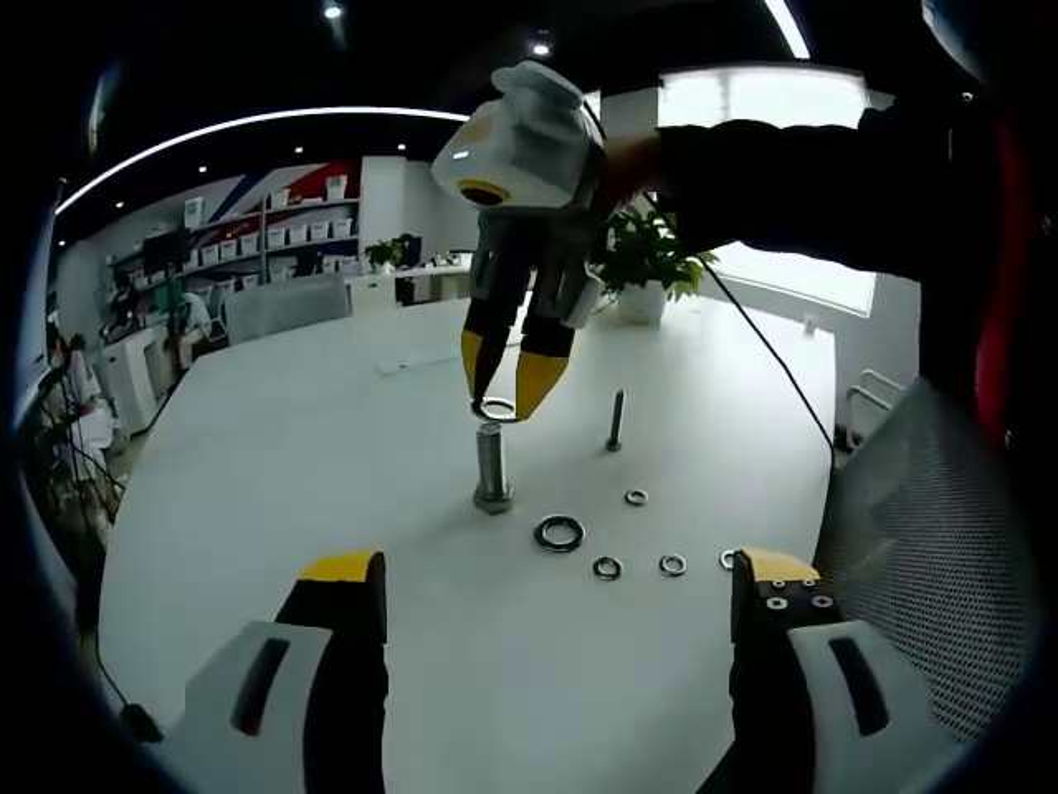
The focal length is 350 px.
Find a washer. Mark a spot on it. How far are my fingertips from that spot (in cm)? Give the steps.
Where the fingertips would meet: pixel (558, 568), depth: about 11.6 cm
Washer: pixel (549, 521), depth: about 24.5 cm
Forward = object depth - fingertip depth = 24.5 - 11.6 = 12.9 cm
Right of the fingertips: about -0.3 cm
Down from the fingertips: about 2.7 cm
Straight-line distance = sqrt(forward^2 + right^2 + down^2) = sqrt(12.9^2 + (-0.3)^2 + 2.7^2) = 13.2 cm
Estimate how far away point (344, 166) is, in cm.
347.1
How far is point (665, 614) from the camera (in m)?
0.172
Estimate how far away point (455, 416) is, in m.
0.393
